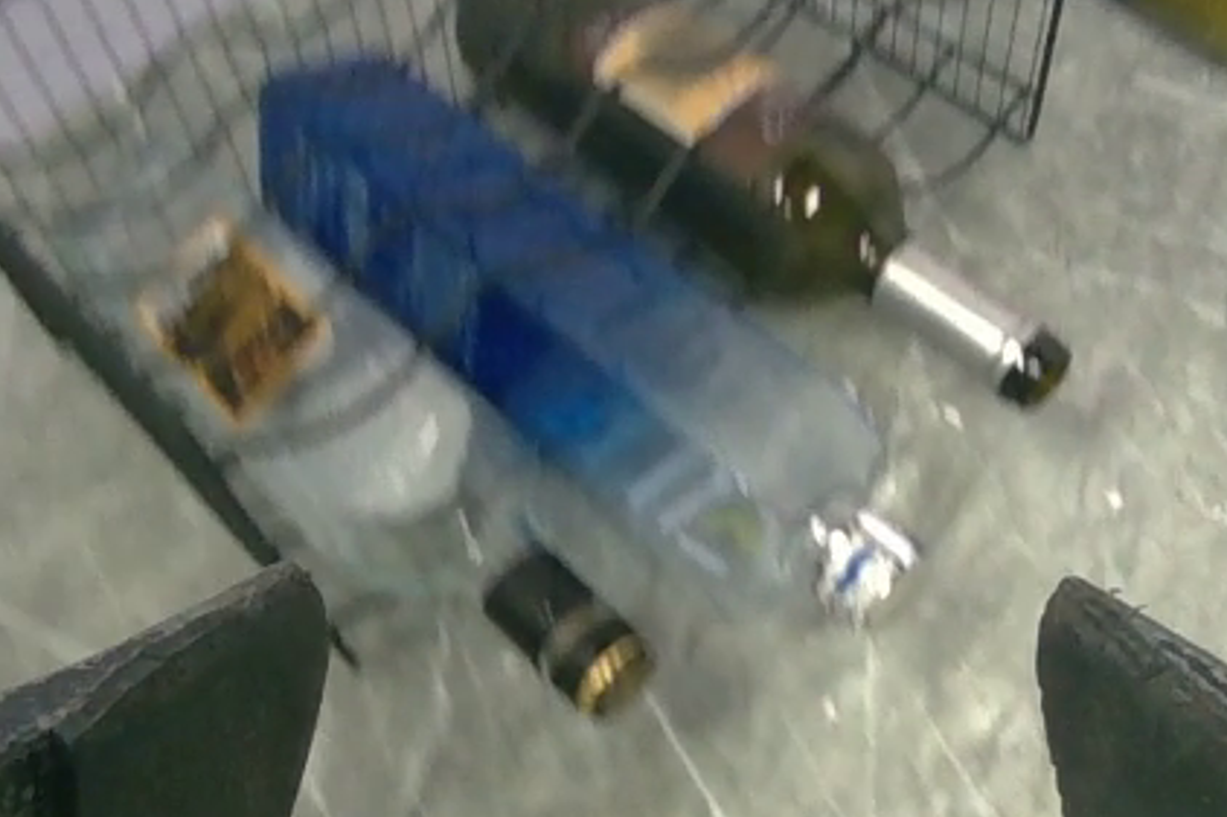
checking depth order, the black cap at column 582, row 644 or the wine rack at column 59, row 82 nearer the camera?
the black cap

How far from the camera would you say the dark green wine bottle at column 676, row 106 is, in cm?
46.2 centimetres

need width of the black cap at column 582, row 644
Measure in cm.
2.7 centimetres

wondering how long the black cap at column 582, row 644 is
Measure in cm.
5.3 centimetres

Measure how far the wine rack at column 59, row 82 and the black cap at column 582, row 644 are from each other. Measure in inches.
16.1 inches

